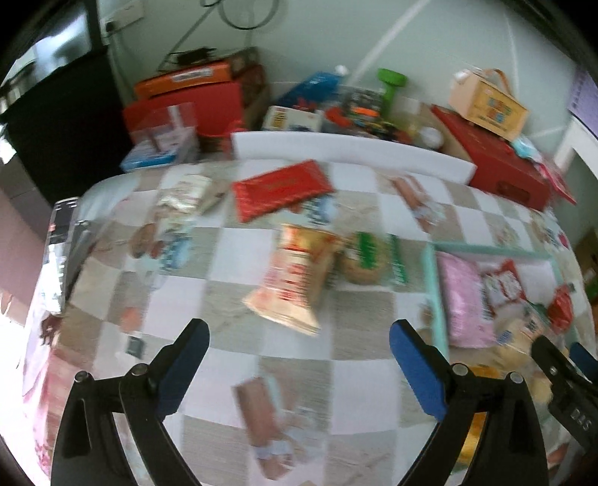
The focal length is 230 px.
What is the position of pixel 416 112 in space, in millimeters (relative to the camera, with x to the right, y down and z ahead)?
(315, -359, 497)

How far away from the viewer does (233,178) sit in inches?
11.32

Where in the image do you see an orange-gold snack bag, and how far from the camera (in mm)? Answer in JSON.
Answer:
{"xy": [295, 277], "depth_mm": 175}

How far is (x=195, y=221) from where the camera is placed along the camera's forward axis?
0.26m

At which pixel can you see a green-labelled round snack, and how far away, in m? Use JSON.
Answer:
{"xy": [368, 258], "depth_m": 0.207}

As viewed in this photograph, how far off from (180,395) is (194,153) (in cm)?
45.9

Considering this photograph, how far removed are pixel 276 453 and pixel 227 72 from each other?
0.53 meters

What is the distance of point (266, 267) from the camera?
22.3 centimetres

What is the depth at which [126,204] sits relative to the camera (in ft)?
0.90

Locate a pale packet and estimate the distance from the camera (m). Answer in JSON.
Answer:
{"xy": [184, 198], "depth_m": 0.252}

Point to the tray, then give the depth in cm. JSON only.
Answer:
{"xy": [434, 285], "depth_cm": 18.4}

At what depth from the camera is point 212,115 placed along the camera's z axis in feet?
1.26

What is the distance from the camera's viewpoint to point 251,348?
17.7 centimetres

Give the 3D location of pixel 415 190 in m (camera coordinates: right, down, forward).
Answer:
(0.161, -0.074, 0.287)

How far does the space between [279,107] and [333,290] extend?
1.195ft

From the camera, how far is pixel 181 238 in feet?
0.79

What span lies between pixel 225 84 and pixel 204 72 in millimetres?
52

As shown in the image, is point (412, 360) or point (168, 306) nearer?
point (412, 360)

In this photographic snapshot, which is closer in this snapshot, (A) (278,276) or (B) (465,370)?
(B) (465,370)

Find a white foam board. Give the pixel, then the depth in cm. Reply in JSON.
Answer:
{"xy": [352, 155], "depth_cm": 32.1}

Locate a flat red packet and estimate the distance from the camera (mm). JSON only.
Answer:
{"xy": [282, 189], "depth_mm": 267}

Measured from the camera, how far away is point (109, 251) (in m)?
0.22

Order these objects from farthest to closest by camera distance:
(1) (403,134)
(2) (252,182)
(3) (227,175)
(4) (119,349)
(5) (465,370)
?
(1) (403,134) → (3) (227,175) → (2) (252,182) → (4) (119,349) → (5) (465,370)
